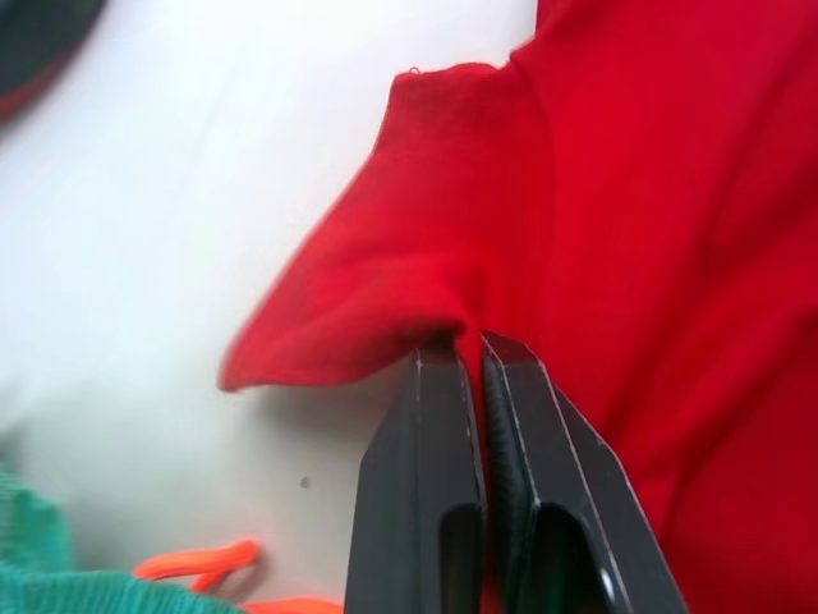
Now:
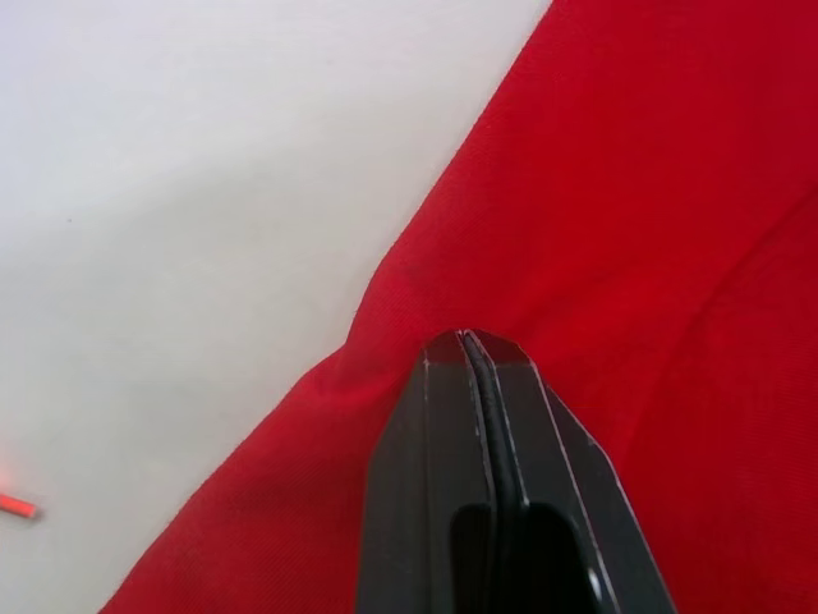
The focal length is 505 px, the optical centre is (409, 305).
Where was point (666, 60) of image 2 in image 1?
out of view
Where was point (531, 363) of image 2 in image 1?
on the gripper
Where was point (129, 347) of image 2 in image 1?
hidden
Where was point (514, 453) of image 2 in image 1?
on the gripper
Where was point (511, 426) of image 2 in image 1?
on the gripper
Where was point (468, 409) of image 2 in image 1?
on the gripper
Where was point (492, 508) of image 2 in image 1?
on the gripper
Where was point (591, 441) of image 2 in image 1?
on the gripper
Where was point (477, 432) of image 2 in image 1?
on the gripper
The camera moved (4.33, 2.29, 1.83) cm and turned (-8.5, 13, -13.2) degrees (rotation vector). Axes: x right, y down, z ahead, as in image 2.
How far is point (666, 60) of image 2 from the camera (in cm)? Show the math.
Same point in image 1: out of view, so can't triangulate
Depth ≈ 10.3 cm
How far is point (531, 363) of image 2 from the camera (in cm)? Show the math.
Same point in image 1: it moves with the camera, so can't triangulate
Depth ≈ 7.5 cm
